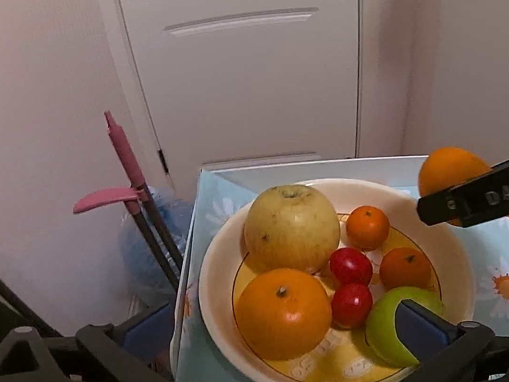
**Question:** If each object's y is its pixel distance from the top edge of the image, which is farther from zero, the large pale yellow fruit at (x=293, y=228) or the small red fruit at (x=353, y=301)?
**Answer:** The small red fruit.

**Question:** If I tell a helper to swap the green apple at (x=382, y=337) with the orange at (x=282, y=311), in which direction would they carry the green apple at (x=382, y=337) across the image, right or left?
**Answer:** Left.

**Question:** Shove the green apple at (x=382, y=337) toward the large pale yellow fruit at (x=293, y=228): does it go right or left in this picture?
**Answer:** Left.

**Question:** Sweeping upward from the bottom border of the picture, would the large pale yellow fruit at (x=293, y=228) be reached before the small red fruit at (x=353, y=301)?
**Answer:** No.

